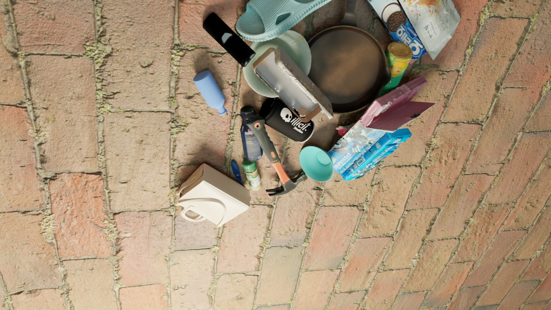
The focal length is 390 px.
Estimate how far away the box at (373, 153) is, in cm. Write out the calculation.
Edge pixels: (345, 180), (407, 128)
Actual span ≈ 24.0 cm
Span in pixels = sqrt((407 - 345)^2 + (180 - 128)^2) = 81 px
Distance from the camera = focal length * actual span / span in pixels = 390 * 24.0 / 81 = 115.6 cm
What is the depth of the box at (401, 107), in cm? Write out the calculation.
Edge pixels: (359, 120), (426, 83)
Actual span ≈ 20.9 cm
Span in pixels = sqrt((426 - 359)^2 + (120 - 83)^2) = 77 px
Distance from the camera = focal length * actual span / span in pixels = 390 * 20.9 / 77 = 105.9 cm
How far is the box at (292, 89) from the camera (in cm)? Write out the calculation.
Edge pixels: (266, 50), (330, 118)
Actual span ≈ 23.0 cm
Span in pixels = sqrt((330 - 266)^2 + (118 - 50)^2) = 93 px
Distance from the camera = focal length * actual span / span in pixels = 390 * 23.0 / 93 = 96.5 cm
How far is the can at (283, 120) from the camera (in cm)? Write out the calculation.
Edge pixels: (262, 103), (311, 137)
Actual span ≈ 16.2 cm
Span in pixels = sqrt((311 - 262)^2 + (137 - 103)^2) = 60 px
Distance from the camera = focal length * actual span / span in pixels = 390 * 16.2 / 60 = 105.3 cm
